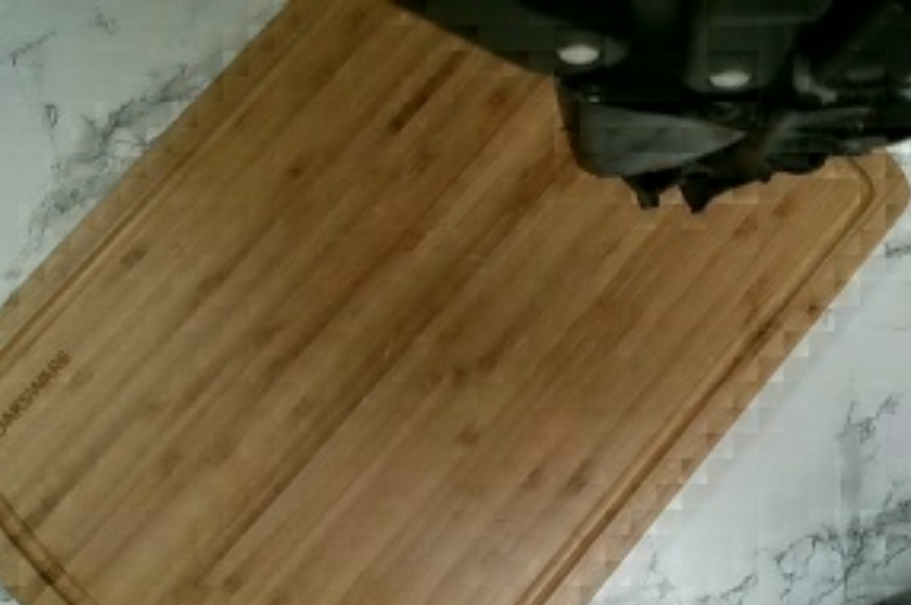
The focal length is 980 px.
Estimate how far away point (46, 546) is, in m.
0.441
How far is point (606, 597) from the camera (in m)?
0.434
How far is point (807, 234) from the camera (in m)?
0.454
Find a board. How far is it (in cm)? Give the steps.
Location: (374, 415)
Edge pixels: (152, 150), (636, 539)
Size in pixels = √((636 - 152)² + (539 - 150)²) = 621 px
Real size ≈ 29.5 cm
Distance = focal length × real size / size in pixels = 980 × 29.5 / 621 = 46.6 cm
